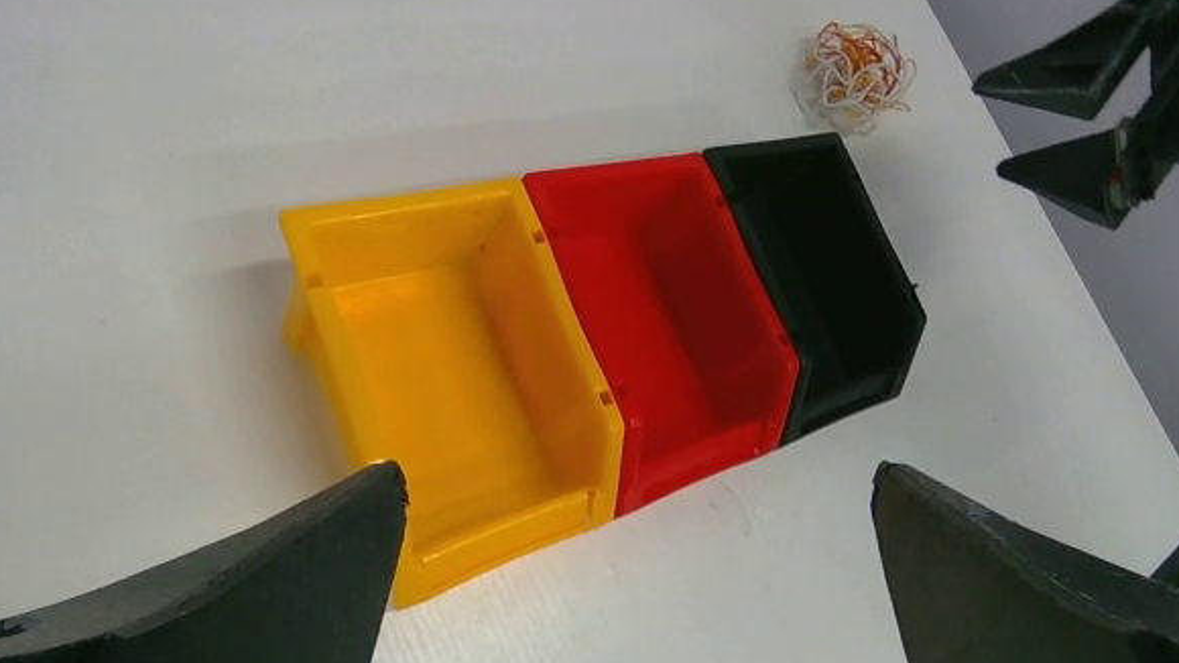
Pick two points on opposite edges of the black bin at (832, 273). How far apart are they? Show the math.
Real size ≈ 17.9 cm
Edges: (788, 142), (863, 408)
Size in the image = √((863 − 788)² + (408 − 142)²) = 276 px
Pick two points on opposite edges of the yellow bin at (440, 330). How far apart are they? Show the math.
Real size ≈ 17.9 cm
Edges: (381, 200), (525, 552)
Size in the image = √((525 − 381)² + (552 − 200)²) = 380 px
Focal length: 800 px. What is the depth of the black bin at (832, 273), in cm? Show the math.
Distance = focal length × real size / size in the image = 800 × 17.9 / 276 = 51.9 cm
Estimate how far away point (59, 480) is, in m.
0.338
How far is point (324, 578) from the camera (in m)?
0.112
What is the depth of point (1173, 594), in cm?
8.7
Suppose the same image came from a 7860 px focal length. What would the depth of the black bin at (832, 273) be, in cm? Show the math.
Distance = focal length × real size / size in the image = 7860 × 17.9 / 276 = 509.8 cm
